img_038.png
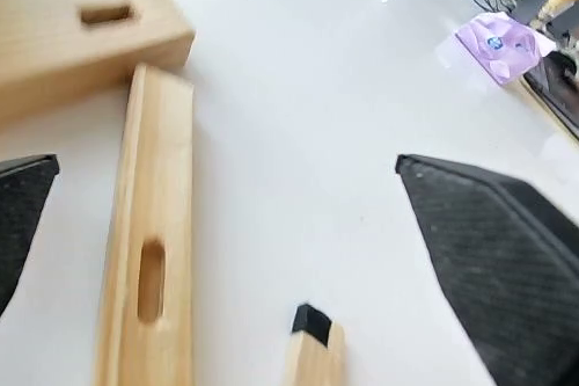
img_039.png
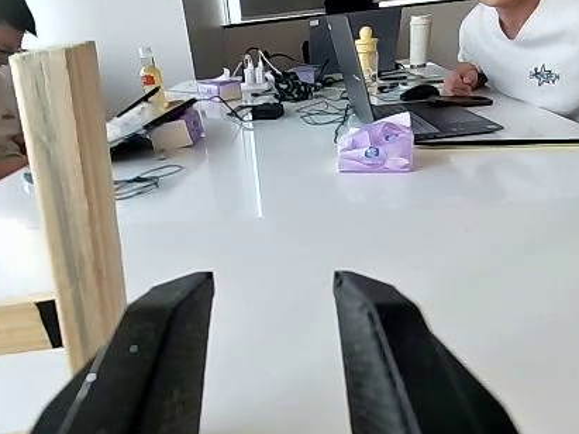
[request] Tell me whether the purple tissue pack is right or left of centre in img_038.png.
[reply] right
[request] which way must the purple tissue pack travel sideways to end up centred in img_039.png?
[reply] left
